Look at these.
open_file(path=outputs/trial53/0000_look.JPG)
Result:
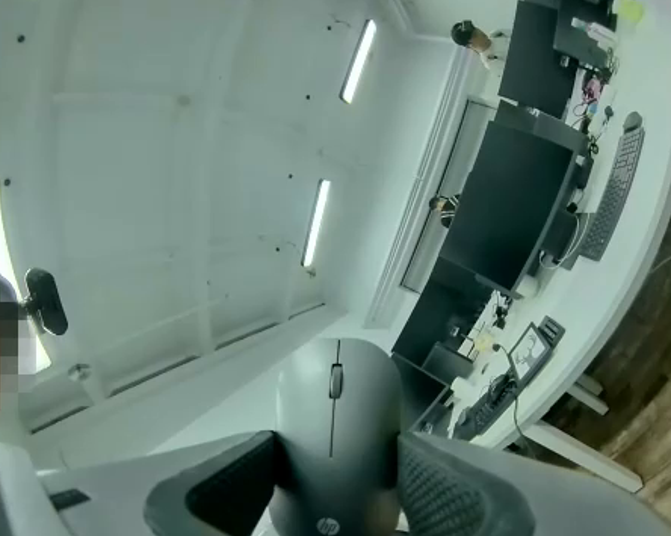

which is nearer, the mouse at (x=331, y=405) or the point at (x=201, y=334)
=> mouse at (x=331, y=405)
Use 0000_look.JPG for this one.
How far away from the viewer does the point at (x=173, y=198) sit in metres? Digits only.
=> 1.97
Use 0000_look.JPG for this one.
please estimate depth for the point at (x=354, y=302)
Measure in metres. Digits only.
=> 4.36
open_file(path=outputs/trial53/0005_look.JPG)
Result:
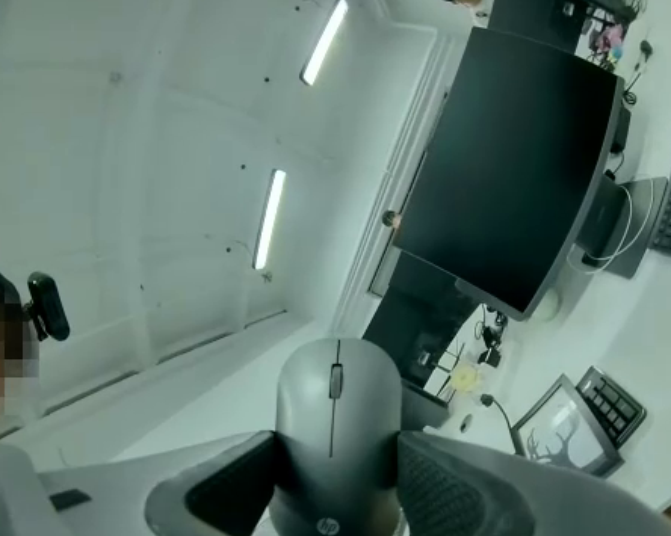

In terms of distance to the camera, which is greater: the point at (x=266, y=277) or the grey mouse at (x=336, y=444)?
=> point at (x=266, y=277)
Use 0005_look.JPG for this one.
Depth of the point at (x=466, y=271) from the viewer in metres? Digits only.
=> 0.41
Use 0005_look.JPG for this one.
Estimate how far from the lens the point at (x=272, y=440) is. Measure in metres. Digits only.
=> 0.09
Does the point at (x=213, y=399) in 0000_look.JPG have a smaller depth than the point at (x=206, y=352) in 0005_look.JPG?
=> yes
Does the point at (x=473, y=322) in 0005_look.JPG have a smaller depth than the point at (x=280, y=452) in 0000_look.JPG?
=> no
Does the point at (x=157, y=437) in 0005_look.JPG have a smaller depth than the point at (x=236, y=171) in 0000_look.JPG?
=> yes
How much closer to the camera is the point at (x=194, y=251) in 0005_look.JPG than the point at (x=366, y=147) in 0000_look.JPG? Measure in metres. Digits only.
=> 1.30
